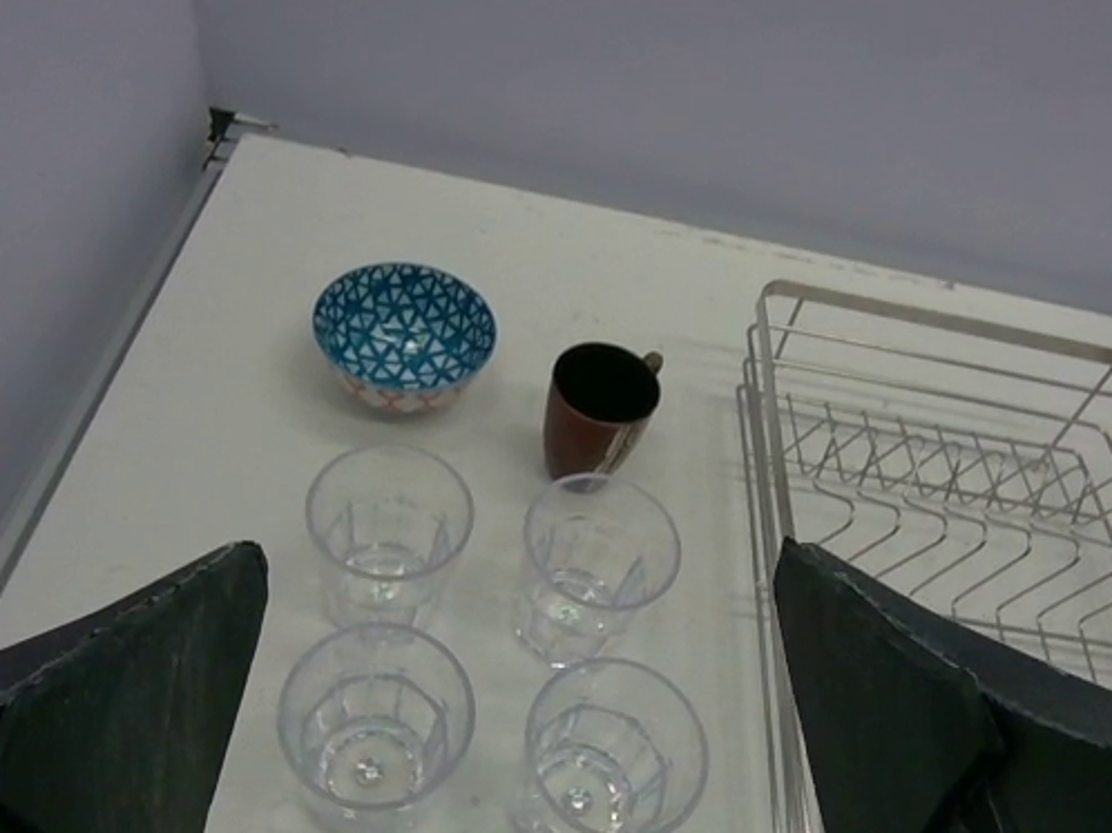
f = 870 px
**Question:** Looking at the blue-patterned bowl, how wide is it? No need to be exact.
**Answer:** 115mm.

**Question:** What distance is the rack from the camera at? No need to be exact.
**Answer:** 670mm.

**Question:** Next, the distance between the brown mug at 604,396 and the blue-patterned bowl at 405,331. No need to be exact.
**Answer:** 154mm.

